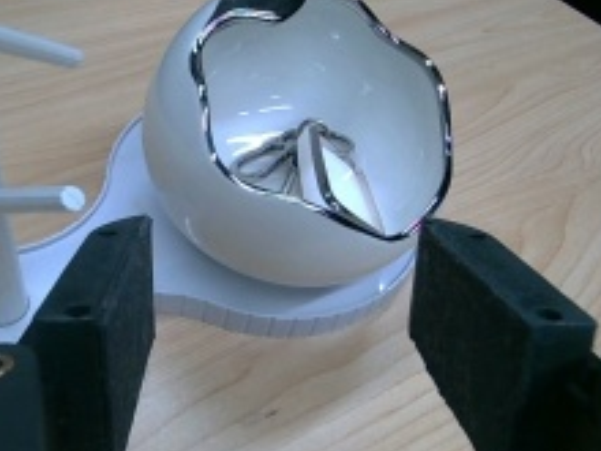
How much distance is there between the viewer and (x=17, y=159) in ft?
1.159

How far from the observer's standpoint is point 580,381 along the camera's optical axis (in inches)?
3.04

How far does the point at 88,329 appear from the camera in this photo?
7.1cm

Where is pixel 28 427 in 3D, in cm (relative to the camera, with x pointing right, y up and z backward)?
(-2.7, -2.0, -5.5)

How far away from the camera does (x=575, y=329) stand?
7.6cm

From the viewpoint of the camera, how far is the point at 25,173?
1.143ft

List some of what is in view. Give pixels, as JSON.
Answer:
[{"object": "bowl", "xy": [290, 195]}]

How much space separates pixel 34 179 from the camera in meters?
0.347

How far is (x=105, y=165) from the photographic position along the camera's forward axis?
36.9cm

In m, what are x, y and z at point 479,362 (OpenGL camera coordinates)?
(0.025, -0.020, -0.088)

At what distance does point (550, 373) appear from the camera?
0.077 m
